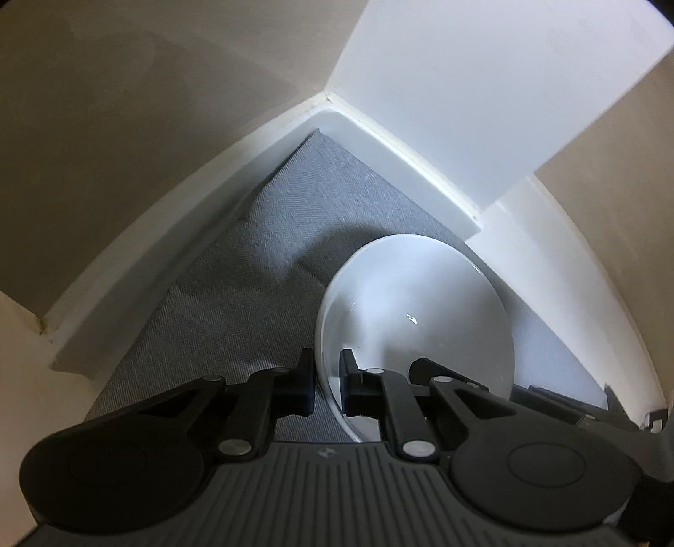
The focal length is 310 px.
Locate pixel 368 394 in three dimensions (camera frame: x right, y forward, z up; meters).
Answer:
(0.013, 0.103, -0.038)

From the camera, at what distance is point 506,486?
1.73 inches

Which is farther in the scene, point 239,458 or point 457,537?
point 239,458

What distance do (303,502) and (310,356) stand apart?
0.277ft

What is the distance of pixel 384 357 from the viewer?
0.175 metres

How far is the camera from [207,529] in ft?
0.121

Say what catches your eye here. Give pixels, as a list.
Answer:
- grey mat (269, 261)

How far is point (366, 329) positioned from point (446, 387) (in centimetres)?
8.6

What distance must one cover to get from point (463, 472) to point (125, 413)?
83 millimetres

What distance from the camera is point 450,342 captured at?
179 mm

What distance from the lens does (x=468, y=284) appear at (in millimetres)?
172

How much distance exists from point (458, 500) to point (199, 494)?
48mm

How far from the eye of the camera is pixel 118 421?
0.062m

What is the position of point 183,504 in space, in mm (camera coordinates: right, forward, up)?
(-27, 41, -40)

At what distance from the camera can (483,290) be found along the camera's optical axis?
17.1 centimetres

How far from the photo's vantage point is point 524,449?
5.4cm
